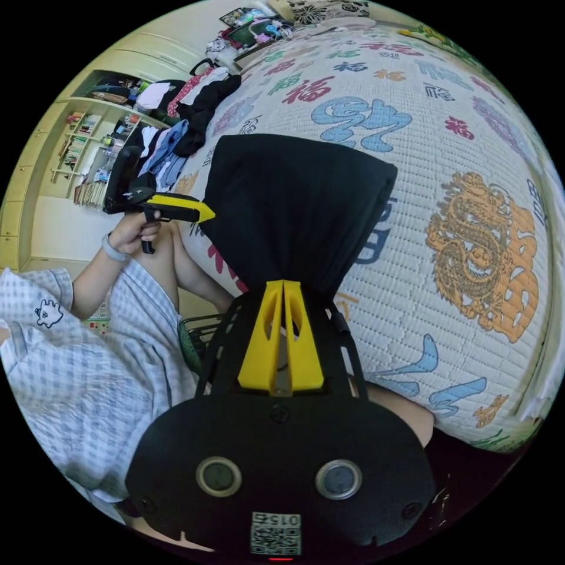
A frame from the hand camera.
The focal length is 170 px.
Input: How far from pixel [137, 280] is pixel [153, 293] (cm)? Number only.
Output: 5.2
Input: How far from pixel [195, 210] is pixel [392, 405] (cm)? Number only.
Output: 37.6
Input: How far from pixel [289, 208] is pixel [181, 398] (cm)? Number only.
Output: 35.6
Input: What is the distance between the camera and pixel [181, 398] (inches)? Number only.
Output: 9.0
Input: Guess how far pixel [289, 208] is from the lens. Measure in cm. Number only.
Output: 18.5
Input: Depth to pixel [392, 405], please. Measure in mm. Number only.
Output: 124
